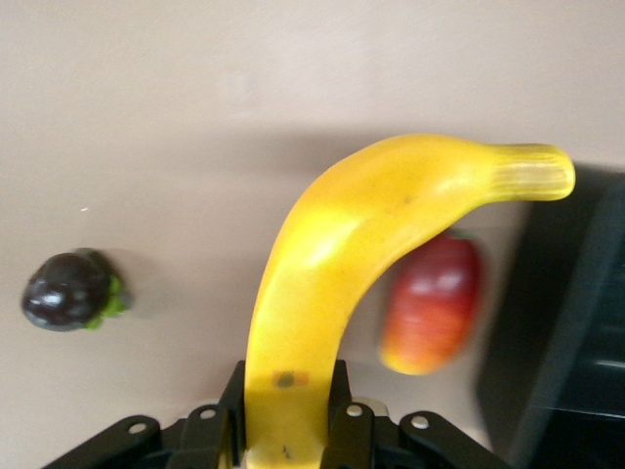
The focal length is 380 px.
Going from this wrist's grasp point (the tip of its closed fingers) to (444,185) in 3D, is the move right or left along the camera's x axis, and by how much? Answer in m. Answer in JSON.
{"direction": "right", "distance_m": 0.050}

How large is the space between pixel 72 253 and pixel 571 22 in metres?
0.392

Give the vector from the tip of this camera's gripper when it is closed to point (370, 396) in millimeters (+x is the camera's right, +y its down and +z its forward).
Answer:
(62, 86, 192)

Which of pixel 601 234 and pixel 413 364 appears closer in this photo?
pixel 601 234

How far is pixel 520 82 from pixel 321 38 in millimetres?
136

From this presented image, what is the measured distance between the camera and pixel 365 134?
0.888 ft

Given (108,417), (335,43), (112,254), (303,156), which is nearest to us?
(335,43)

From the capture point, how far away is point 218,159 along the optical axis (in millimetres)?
286

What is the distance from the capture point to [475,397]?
0.335 metres

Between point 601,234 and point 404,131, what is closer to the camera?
point 601,234

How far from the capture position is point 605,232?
0.185 m

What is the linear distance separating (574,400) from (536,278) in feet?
0.576

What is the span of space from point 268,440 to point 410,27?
249 mm

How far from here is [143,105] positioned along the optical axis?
0.276 meters

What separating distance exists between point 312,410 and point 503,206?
0.741ft

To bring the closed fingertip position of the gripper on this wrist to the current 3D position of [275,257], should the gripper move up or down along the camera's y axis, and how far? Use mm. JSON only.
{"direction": "up", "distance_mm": 56}

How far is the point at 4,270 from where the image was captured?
0.337 metres

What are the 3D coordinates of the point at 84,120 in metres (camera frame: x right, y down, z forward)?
(-0.175, -0.089, 0.283)

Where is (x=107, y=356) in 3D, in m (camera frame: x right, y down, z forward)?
(-0.201, 0.114, 0.364)

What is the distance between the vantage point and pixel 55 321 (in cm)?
28.7

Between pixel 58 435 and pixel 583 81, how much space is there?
580 millimetres

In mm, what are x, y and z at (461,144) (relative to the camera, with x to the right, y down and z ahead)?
(48, -31, 123)

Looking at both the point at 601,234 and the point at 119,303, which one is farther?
the point at 119,303

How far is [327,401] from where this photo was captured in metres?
0.129

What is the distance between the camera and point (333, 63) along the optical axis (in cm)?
25.6

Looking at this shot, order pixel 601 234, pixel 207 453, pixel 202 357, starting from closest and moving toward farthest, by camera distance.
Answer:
pixel 207 453
pixel 601 234
pixel 202 357

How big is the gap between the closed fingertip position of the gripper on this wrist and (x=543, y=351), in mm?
160
